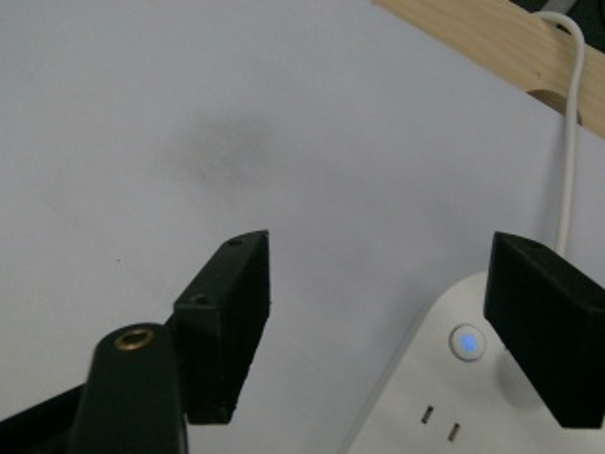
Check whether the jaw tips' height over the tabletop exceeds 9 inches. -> No.
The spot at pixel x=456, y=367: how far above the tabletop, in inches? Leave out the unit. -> 1.2
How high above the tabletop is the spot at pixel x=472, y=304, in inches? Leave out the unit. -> 1.1
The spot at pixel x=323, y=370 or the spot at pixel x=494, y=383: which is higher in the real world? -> spot at pixel x=494, y=383
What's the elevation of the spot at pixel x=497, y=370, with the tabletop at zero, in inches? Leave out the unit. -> 1.2
